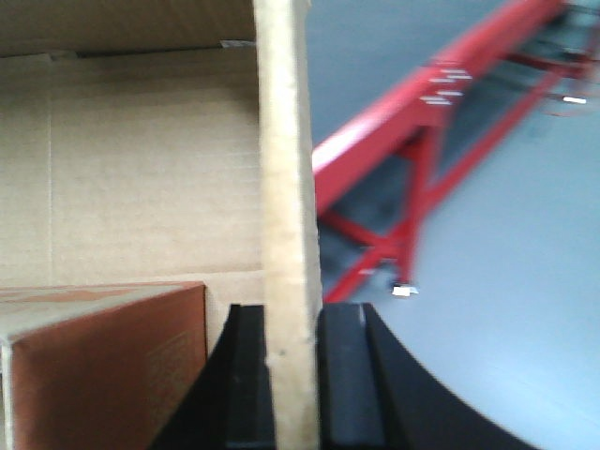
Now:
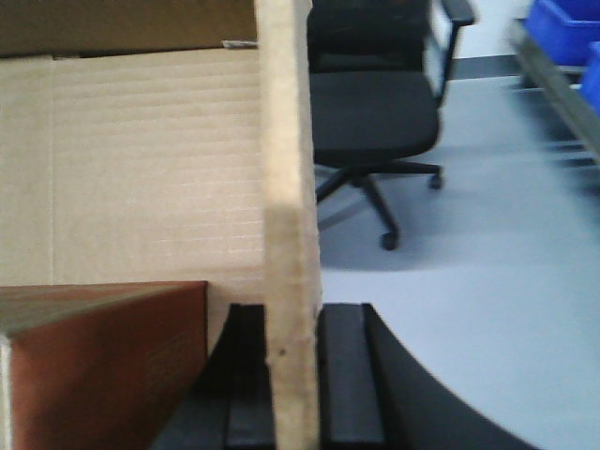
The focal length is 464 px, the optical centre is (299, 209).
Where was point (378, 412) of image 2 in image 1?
on the gripper
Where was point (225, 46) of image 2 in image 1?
[223, 46]
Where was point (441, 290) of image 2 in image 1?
[440, 288]
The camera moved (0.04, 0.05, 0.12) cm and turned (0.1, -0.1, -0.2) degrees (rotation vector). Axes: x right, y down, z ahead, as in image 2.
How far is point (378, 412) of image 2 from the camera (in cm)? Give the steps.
Match in image 1: it moves with the camera, so can't triangulate
Depth by eye ≈ 7.5 cm
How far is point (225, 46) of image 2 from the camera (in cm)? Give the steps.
Match in image 1: (223, 46)
Lens distortion: small
Without the rotation = (223, 46) rotated by (-0.1, 0.1, 0.2) degrees = (224, 47)
Parallax in x = 224 − 225 = -1 px, too small to triangulate
Depth by eye ≈ 26.9 cm
